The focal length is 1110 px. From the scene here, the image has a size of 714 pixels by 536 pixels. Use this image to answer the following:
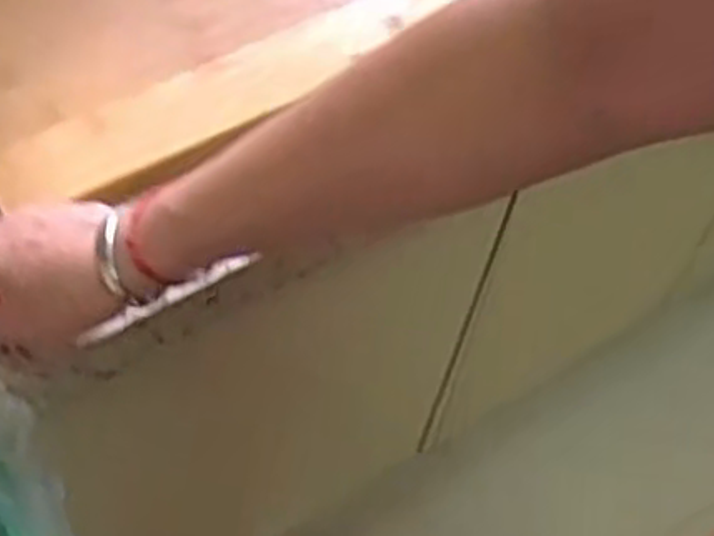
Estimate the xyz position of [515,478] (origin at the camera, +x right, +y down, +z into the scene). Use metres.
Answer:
(0.181, 0.244, 1.355)

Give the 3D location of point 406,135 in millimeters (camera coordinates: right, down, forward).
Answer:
(18, -49, 407)

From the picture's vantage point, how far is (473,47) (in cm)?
38.7

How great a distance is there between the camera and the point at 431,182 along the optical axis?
1.360 ft

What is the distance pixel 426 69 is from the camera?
397 millimetres

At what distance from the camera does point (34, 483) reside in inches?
22.27

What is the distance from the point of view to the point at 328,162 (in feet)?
1.378

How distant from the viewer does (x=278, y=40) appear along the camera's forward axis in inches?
26.00

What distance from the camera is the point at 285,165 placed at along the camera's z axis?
0.426m

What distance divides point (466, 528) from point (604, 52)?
40.69 inches

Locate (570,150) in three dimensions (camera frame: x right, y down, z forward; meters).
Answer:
(0.074, -0.042, 0.398)

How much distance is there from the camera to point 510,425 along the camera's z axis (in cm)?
133.5

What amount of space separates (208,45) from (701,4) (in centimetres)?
38.6

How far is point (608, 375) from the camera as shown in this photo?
4.506ft
